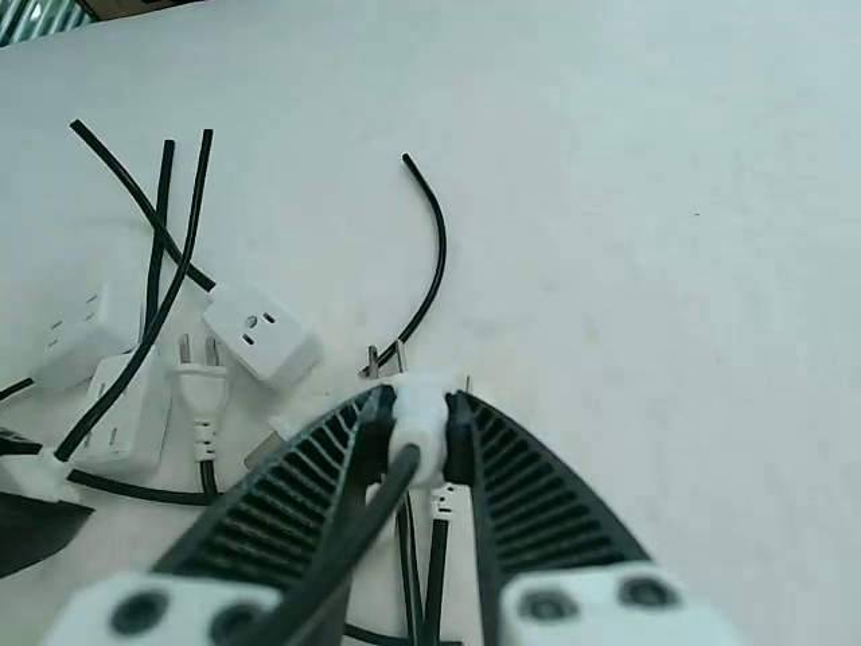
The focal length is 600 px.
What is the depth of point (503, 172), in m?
0.278
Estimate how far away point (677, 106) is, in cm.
27.3
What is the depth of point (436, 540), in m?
0.209
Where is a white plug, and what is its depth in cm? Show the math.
Position in the image: (267, 339)
Edges: (235, 356), (281, 307)
Size in pixels = √((281 - 235)² + (356 - 307)²) = 67 px
Actual size ≈ 2.7 cm
Depth = focal length × actual size / size in pixels = 600 × 2.7 / 67 = 24.2 cm
